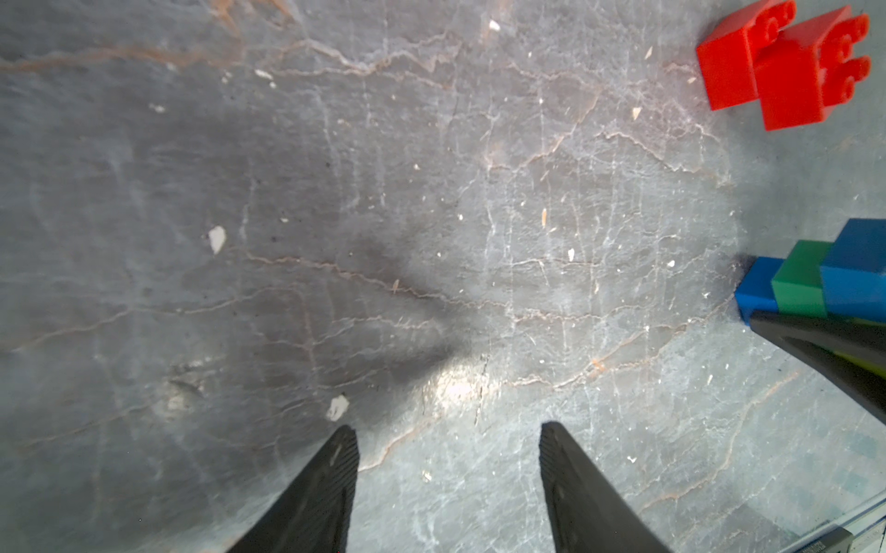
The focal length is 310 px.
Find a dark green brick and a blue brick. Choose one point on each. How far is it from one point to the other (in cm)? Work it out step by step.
Dark green brick: pixel (798, 277), depth ~ 17.1 cm
Blue brick: pixel (755, 296), depth ~ 18.7 cm
Gap in the image plane ~ 1.3 cm
Depth gap = 18.7 - 17.1 = 1.6 cm
Total distance = sqrt(gap in the image plane**2 + depth gap**2) = sqrt(1.3**2 + 1.6**2) = 2.1 cm
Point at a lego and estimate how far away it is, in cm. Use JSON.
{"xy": [727, 52], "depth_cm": 14.1}
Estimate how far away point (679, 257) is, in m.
0.17
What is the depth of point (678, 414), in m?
0.19
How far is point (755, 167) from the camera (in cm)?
18.5
